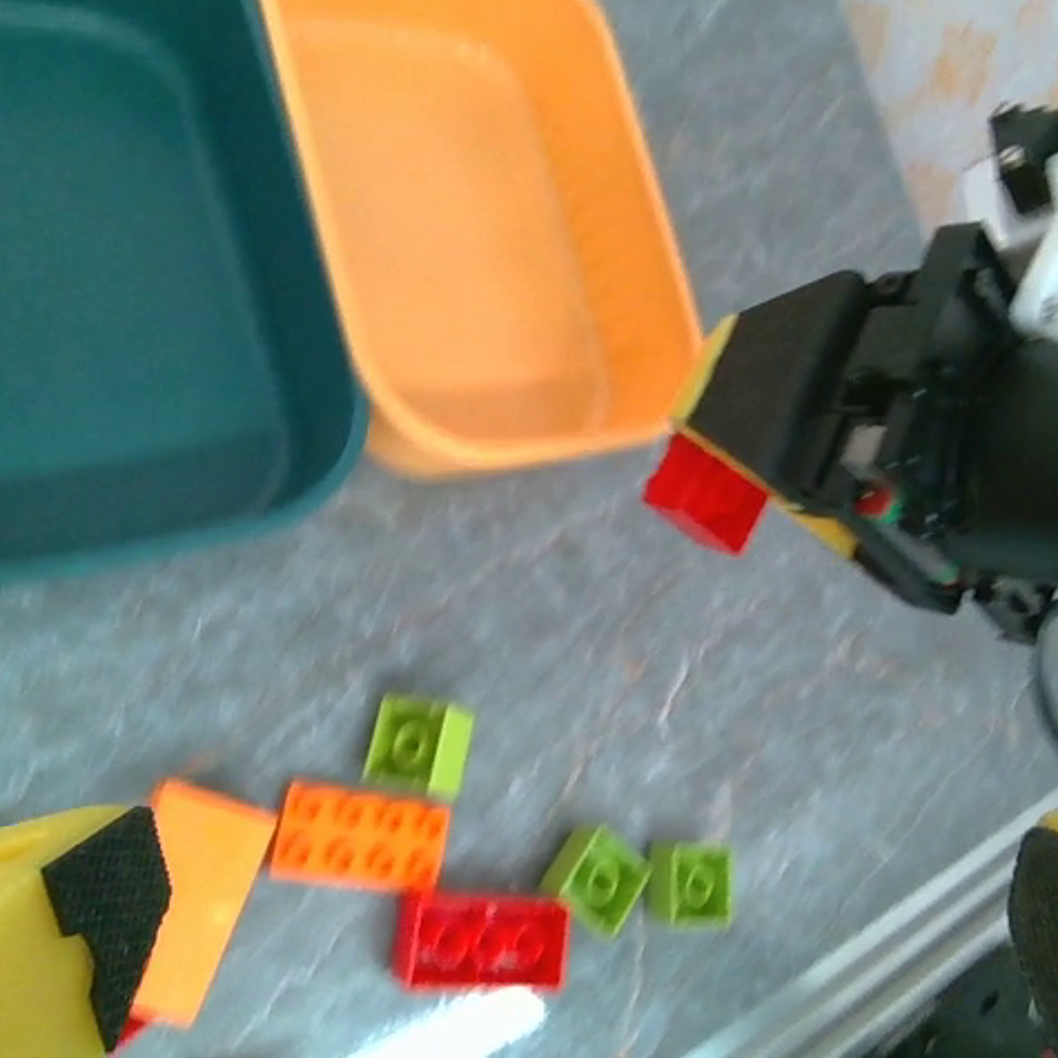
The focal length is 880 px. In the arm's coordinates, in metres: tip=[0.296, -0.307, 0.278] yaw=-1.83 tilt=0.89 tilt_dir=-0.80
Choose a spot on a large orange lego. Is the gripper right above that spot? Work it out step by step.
Large orange lego: pixel (344, 836)
Where the gripper would land: (215, 804)
Gap right in the picture ≈ 0.049 m
Gap up in the picture ≈ -0.014 m
Picture right, in the arm's axes = (cos(yaw), sin(yaw)) = (cos(-1.83), sin(-1.83)) = (-0.256, -0.967)
Picture up, in the arm's axes = (-sin(yaw), cos(yaw)) = (0.967, -0.256)
Move = gap right × picture right + gap up × picture up = 0.049 × (-0.256, -0.967) + (-0.014) × (0.967, -0.256) = (-0.026, -0.044) m
New position = tip + move = (0.296, -0.307) + (-0.026, -0.044) = (0.270, -0.351) m
Distance to move = √((-0.026)² + (-0.044)²) = 0.051 m
Lined up (within 0.02 m)? 0.051 ≥ 0.02, so no
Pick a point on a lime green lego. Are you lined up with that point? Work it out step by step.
Lime green lego: pixel (595, 874)
Where the gripper would land: (215, 804)
Gap right in the picture ≈ 0.153 m
Gap up in the picture ≈ -0.032 m
Picture right, in the arm's axes = (cos(yaw), sin(yaw)) = (cos(-1.83), sin(-1.83)) = (-0.256, -0.967)
Picture up, in the arm's axes = (-sin(yaw), cos(yaw)) = (0.967, -0.256)
Move = gap right × picture right + gap up × picture up = 0.153 × (-0.256, -0.967) + (-0.032) × (0.967, -0.256) = (-0.070, -0.140) m
New position = tip + move = (0.296, -0.307) + (-0.070, -0.140) = (0.226, -0.447) m
Distance to move = √((-0.070)² + (-0.140)²) = 0.157 m
Lined up (within 0.02 m)? 0.157 ≥ 0.02, so no
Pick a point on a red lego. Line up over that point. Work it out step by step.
Red lego: pixel (457, 941)
Where the gripper would land: (215, 804)
Gap right in the picture ≈ 0.091 m
Gap up in the picture ≈ -0.051 m
Picture right, in the arm's axes = (cos(yaw), sin(yaw)) = (cos(-1.83), sin(-1.83)) = (-0.256, -0.967)
Picture up, in the arm's axes = (-sin(yaw), cos(yaw)) = (0.967, -0.256)
Move = gap right × picture right + gap up × picture up = 0.091 × (-0.256, -0.967) + (-0.051) × (0.967, -0.256) = (-0.073, -0.075) m
New position = tip + move = (0.296, -0.307) + (-0.073, -0.075) = (0.223, -0.382) m
Distance to move = √((-0.073)² + (-0.075)²) = 0.105 m
Lined up before the move (within 0.02 m)? 0.105 ≥ 0.02, so no
